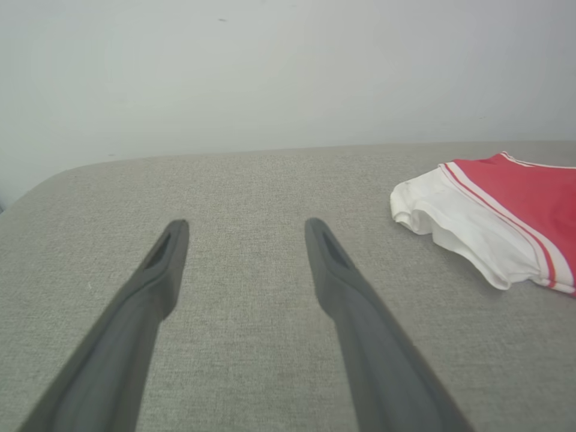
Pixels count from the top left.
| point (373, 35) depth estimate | 48 cm |
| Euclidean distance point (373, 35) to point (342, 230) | 39 cm |
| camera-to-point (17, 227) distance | 29 cm |
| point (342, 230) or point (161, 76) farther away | Point (161, 76) |
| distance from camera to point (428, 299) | 21 cm |
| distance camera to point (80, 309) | 20 cm |
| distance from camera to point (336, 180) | 33 cm |
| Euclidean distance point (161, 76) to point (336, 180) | 38 cm |
